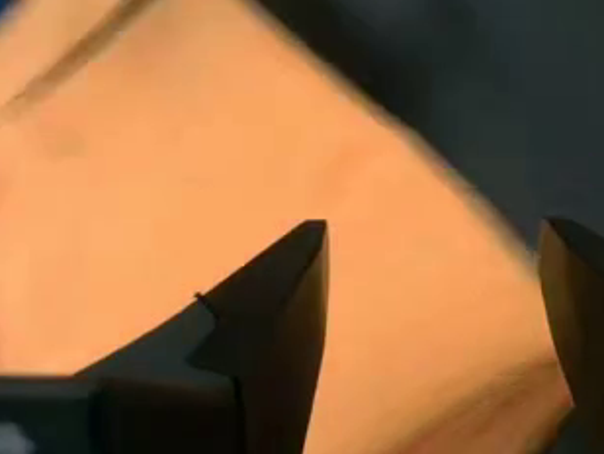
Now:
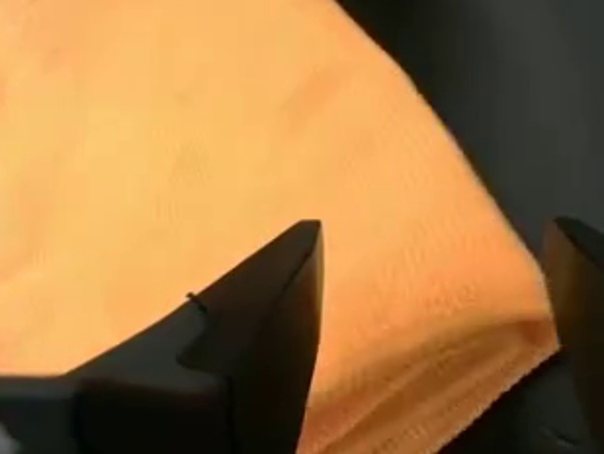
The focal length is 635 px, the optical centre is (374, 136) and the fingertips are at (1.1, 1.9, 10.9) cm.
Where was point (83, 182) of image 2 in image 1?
[103, 269]
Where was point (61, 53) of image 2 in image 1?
[69, 143]
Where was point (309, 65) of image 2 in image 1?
[330, 142]
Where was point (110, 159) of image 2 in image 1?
[130, 244]
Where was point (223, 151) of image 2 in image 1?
[250, 228]
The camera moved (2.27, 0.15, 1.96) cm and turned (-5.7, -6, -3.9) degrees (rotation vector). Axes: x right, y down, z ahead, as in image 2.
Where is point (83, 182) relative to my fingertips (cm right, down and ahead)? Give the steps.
Same point in image 1: (103, 269)
Lens distortion: small
Without the rotation = (103, 269) rotated by (5.7, 6, 3.9) degrees = (176, 185)
Shift in x = 176 - 83 = 93 px
Pixels from centre = 176 - 374 = -198 px
Depth = (focal length · move right - pixels from centre · move ahead) / shift = (635 · 2.27 - (-198) · 1.96) / 93 = (1441.45 - (-388.08)) / 93 = 1829.53 / 93 = 19.7 cm
Right of the camera = (x - centre x) · depth / focal length = (83 - 374) · 19.7 / 635 = -9.0 cm
Down from the camera = (y - centre y) · depth / focal length = (182 - 136) · 19.7 / 635 = 1.4 cm
Offset = (right, down, depth) - fingertips = (-9.0, 1.4, 19.7) - (1.1, 1.9, 10.9) = (-10.1, -0.5, 8.8) cm
Between the fingers? no
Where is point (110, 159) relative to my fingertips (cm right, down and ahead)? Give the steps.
Same point in image 1: (130, 244)
Lens distortion: small
Without the rotation = (130, 244) rotated by (5.7, 6, 3.9) degrees = (201, 164)
Shift in x = 201 - 110 = 91 px
Pixels from centre = 201 - 374 = -173 px
Depth = (focal length · move right - pixels from centre · move ahead) / shift = (635 · 2.27 - (-173) · 1.96) / 91 = (1441.45 - (-339.08)) / 91 = 1780.53 / 91 = 19.6 cm
Right of the camera = (x - centre x) · depth / focal length = (110 - 374) · 19.6 / 635 = -8.1 cm
Down from the camera = (y - centre y) · depth / focal length = (159 - 136) · 19.6 / 635 = 0.7 cm
Offset = (right, down, depth) - fingertips = (-8.1, 0.7, 19.6) - (1.1, 1.9, 10.9) = (-9.2, -1.2, 8.7) cm
Between the fingers? no
